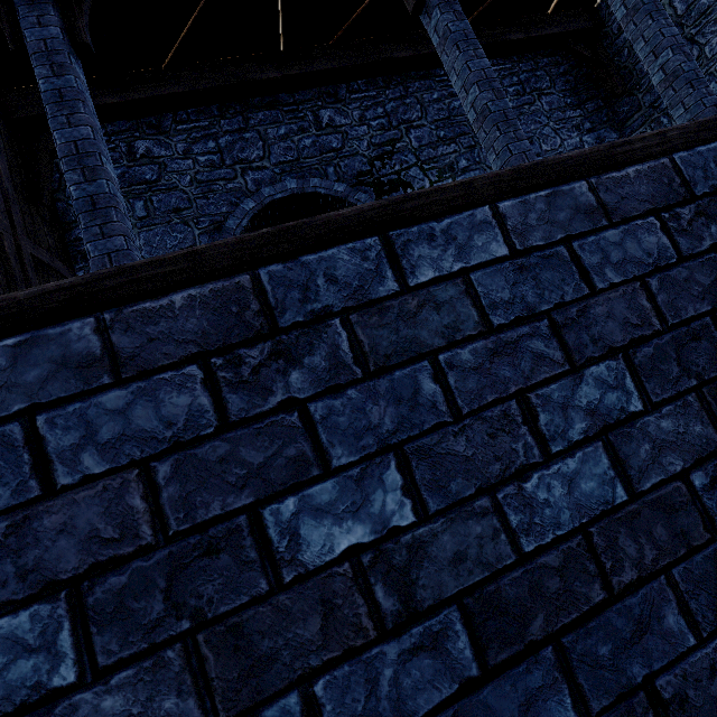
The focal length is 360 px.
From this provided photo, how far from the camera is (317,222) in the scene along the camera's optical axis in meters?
1.09

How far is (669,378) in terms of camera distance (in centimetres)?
107

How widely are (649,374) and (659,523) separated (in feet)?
1.36

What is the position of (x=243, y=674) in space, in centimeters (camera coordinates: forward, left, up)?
(75, 24, -66)

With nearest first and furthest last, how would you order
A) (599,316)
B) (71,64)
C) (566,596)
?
(566,596) → (599,316) → (71,64)

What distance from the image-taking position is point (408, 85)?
25.6 ft

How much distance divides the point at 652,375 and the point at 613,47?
10993 mm

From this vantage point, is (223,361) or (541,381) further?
(541,381)

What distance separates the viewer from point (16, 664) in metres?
0.70

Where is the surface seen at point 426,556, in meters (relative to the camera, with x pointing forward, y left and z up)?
(0.86, -0.16, -0.47)

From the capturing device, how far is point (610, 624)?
0.89 metres

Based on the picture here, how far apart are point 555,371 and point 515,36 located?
32.0 ft

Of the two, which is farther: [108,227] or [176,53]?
[176,53]

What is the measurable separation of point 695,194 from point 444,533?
1.44 m

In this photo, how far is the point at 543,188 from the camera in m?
1.15

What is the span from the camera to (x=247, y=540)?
806 millimetres

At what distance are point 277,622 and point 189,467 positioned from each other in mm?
389

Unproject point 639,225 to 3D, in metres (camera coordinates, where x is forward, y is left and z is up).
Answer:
(1.18, -0.92, 0.44)

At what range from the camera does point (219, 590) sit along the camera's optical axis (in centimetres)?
78

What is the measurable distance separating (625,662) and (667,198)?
1.40 m

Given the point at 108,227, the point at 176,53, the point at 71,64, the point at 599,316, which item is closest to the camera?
the point at 599,316

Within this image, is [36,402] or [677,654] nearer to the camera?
[36,402]

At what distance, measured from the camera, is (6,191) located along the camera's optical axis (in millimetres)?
4680
